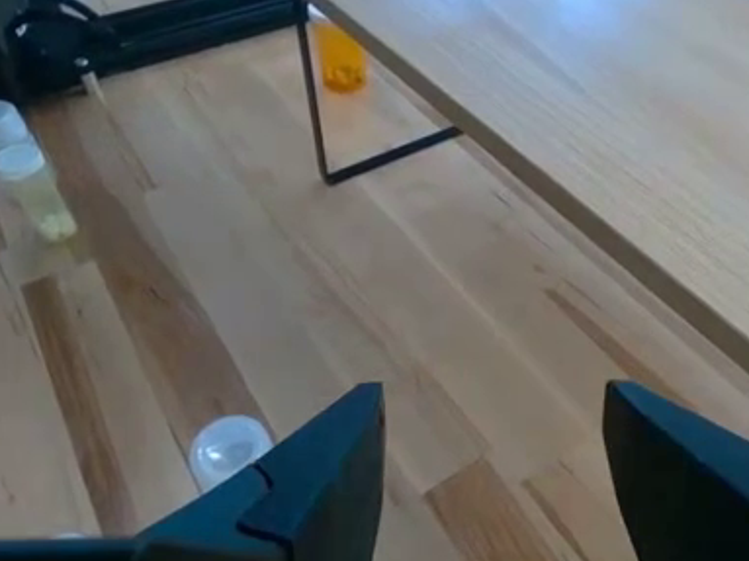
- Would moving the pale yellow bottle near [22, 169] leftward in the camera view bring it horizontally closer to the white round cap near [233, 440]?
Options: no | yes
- no
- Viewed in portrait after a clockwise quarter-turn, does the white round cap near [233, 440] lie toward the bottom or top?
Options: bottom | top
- top
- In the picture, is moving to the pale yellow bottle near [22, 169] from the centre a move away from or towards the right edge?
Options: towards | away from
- away from
